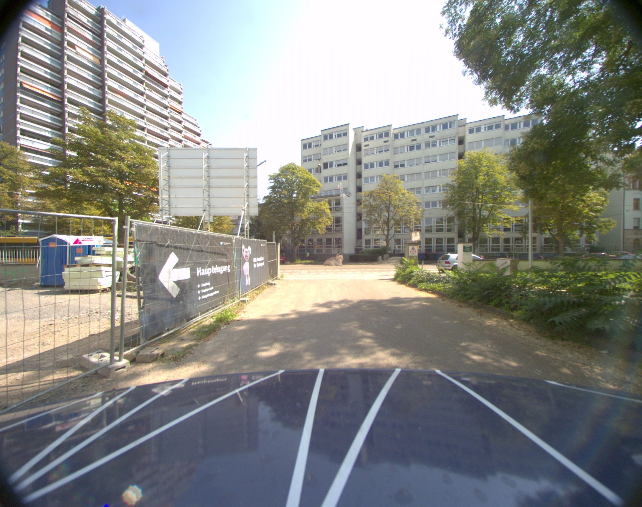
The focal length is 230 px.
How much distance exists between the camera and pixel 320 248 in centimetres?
4100

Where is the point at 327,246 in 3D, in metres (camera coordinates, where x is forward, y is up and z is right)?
(40.77, 1.64, 0.87)

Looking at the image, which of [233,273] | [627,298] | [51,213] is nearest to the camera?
[627,298]

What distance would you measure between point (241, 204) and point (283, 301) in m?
6.47

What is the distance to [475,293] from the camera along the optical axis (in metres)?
5.45

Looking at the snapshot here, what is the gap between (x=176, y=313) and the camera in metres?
4.16

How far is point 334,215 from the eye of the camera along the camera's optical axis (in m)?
40.0

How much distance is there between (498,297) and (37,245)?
743cm

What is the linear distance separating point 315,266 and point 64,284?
2009cm

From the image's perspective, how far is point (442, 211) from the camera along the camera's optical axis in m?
40.6

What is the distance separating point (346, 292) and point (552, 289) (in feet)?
20.1

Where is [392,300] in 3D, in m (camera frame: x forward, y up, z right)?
(7.56, -1.49, 2.38)

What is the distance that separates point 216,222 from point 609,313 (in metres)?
34.9

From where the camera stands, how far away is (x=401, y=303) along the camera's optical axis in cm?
709

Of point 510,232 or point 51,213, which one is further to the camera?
point 510,232

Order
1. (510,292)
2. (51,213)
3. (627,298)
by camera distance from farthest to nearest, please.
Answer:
1. (51,213)
2. (510,292)
3. (627,298)

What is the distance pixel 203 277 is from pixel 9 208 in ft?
75.7

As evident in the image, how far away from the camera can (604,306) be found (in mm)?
3150

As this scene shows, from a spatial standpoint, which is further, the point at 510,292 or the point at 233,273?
the point at 233,273

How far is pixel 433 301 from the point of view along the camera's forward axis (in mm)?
7175

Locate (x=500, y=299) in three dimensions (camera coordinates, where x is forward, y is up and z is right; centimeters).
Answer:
(508, -97, 403)

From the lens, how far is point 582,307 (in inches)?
118

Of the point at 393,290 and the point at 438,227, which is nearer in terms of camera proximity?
the point at 393,290
